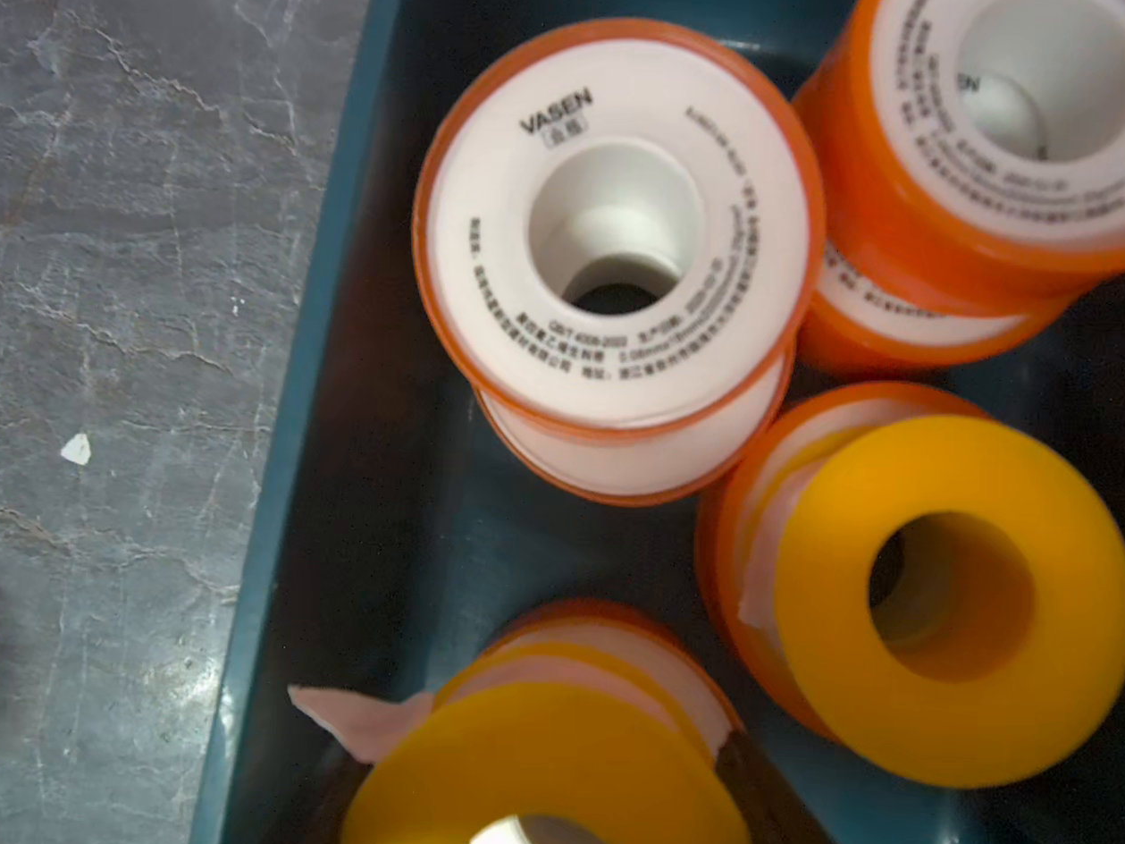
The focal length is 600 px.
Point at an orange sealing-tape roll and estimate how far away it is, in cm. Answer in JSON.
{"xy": [617, 211], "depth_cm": 12.0}
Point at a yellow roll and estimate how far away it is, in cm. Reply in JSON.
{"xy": [969, 684], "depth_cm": 10.1}
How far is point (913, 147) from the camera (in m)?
0.104
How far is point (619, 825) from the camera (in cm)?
7.5
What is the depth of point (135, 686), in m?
0.163
